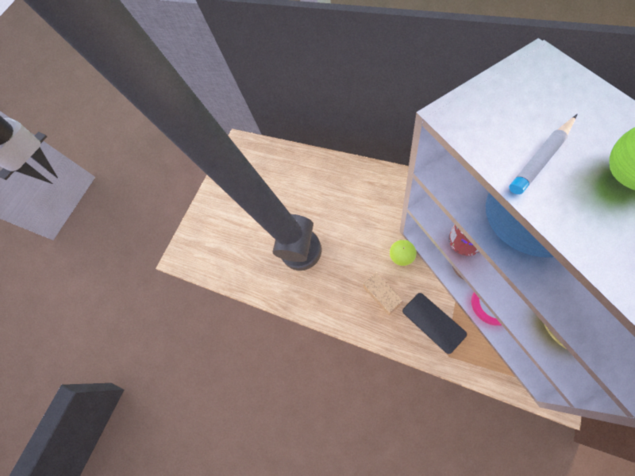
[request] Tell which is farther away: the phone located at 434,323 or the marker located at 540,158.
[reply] That's the phone.
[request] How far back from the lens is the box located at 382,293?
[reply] Somewhere near 0.80 m.
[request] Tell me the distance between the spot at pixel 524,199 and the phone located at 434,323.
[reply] My estimate is 0.46 m.
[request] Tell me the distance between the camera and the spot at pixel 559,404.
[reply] The camera is 0.61 m from the spot at pixel 559,404.
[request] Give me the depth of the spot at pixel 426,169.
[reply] 0.62 m or so.
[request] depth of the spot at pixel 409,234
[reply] I'd say 0.89 m.
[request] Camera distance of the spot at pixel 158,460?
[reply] It's about 1.46 m away.
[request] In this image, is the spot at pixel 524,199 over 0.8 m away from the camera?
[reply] no
